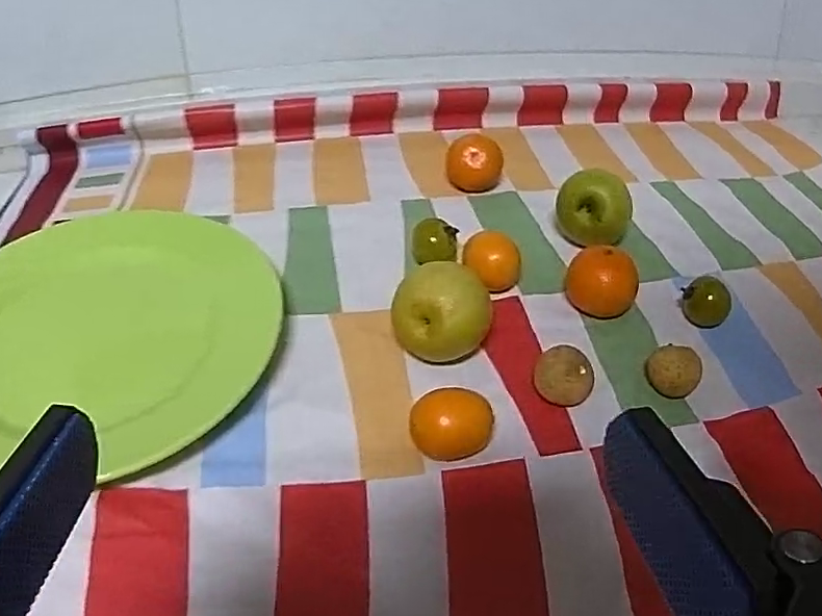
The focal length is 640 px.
Distance of the green plate seen at (93, 343) relative to the striped cloth seen at (316, 588)? Answer in cm.
18.5

Quick check: the large yellow-green apple wider than 3 cm? (Y/N)
Y

what depth is the large yellow-green apple at
Answer in cm.
29.3

From where this photo was taken, how far away is the green plate? Answer in cm.
32.6

